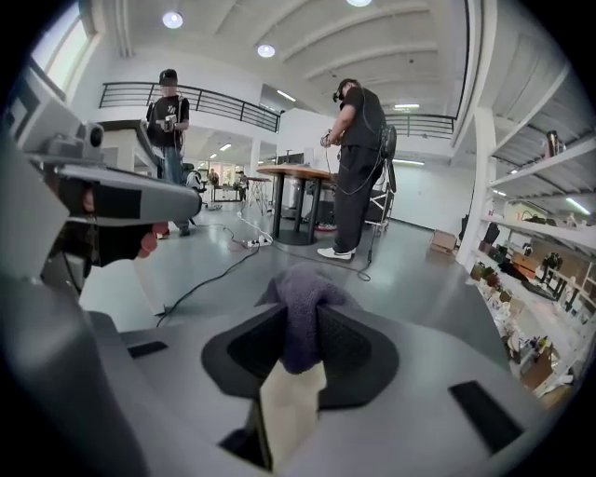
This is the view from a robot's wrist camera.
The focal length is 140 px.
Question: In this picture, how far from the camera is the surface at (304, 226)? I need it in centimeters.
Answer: It's about 221.0 cm away.

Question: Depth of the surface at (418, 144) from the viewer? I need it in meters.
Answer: Maybe 2.903 m.

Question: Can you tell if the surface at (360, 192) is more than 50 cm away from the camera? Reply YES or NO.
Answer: YES.

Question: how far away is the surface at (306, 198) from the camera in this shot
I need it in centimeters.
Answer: 218.3 cm from the camera.

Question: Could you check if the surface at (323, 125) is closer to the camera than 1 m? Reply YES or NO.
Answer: NO.

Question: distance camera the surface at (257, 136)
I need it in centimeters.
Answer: Depth: 439.6 cm.

